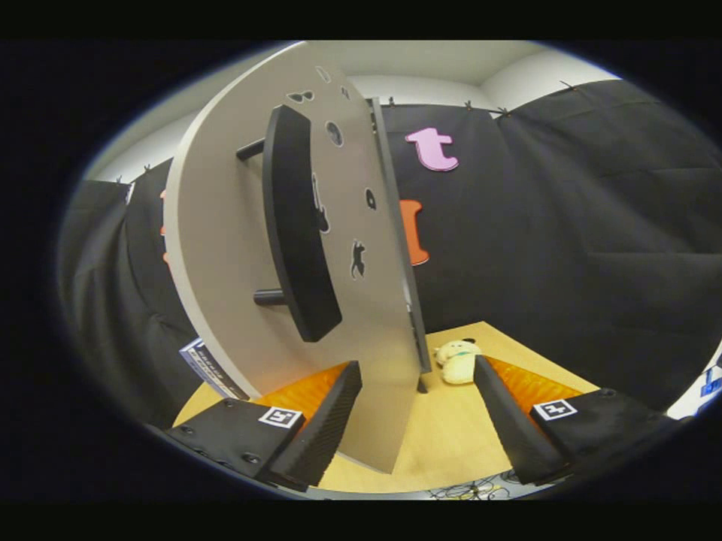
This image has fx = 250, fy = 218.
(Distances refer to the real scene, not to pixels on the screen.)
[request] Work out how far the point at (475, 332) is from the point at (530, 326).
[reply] The distance is about 392 mm.
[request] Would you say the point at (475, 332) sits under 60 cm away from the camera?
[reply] no
